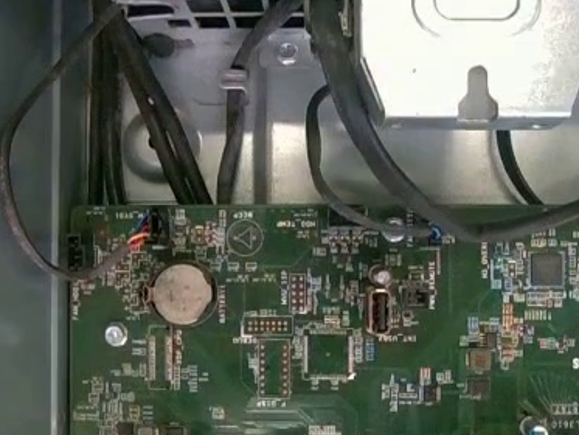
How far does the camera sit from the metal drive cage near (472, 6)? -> 5.1 inches, roughly.
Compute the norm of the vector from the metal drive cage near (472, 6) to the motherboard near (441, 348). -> roughly 4.6 inches
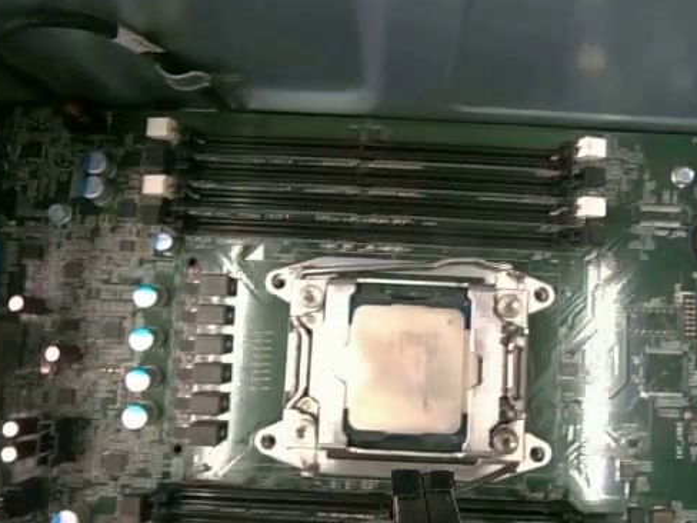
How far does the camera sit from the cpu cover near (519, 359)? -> 7.5 inches, roughly.
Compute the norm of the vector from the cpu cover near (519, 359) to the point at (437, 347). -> roughly 1.1 inches
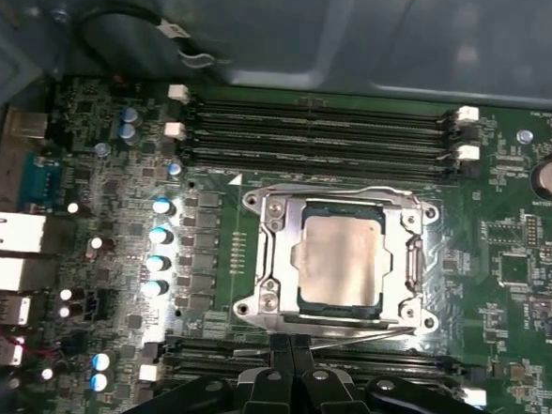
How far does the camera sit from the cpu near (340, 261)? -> 7.3 inches, roughly.
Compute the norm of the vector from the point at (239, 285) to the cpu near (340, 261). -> roughly 2.0 inches
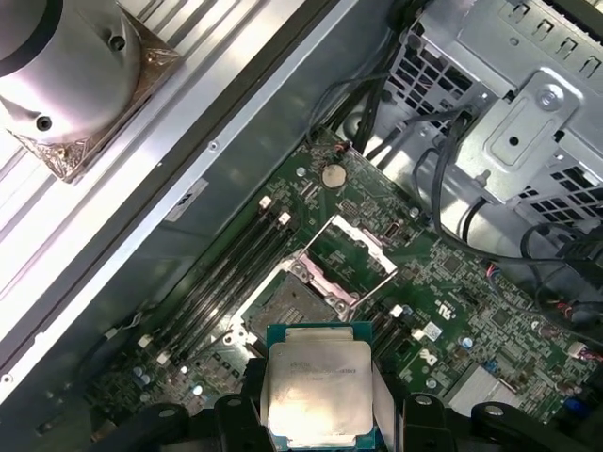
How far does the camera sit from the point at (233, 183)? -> 10.0 inches, roughly.
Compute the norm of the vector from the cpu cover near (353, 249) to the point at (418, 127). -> roughly 4.9 inches
